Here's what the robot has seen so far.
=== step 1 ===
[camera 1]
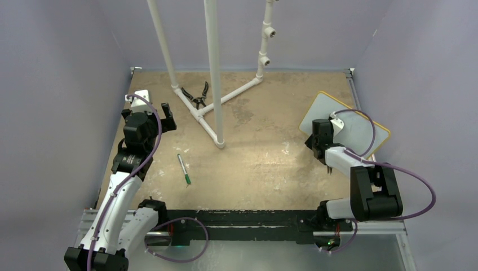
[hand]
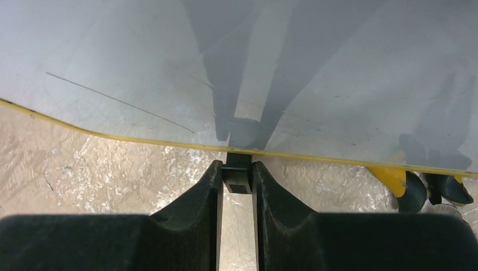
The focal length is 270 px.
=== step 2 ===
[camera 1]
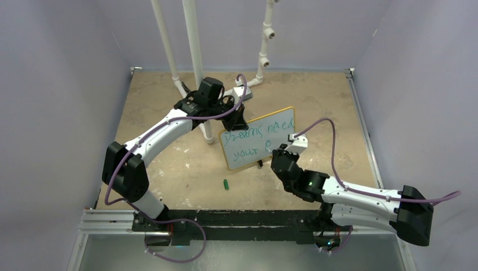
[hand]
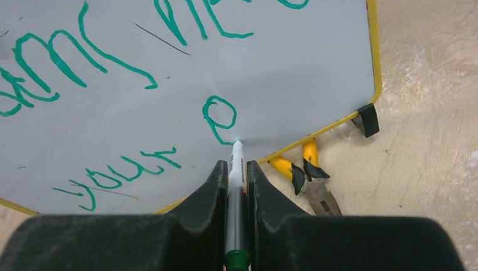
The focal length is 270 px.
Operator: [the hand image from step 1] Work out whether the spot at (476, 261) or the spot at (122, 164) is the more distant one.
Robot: The spot at (122, 164).
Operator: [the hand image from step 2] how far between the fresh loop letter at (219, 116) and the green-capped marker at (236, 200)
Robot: 9.2 cm.
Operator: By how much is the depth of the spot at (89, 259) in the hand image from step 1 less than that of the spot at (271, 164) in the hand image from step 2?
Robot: 21.6 cm.
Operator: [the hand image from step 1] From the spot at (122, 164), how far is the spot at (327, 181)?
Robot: 13.7 cm.
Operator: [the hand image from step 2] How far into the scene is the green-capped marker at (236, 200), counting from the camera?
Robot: 11.1 cm.
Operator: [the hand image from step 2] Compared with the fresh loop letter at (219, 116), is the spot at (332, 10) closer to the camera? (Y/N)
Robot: Y.
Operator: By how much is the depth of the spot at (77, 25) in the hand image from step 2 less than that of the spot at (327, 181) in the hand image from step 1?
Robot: 2.5 cm.
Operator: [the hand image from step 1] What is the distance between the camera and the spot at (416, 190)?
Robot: 13.7 cm.
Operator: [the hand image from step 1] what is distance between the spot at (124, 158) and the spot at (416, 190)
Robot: 17.8 cm.
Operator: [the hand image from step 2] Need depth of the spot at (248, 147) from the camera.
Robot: 22.3 cm.
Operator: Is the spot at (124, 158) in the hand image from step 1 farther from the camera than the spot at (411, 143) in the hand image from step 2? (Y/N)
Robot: N.
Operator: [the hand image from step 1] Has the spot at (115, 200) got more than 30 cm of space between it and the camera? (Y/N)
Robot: N.
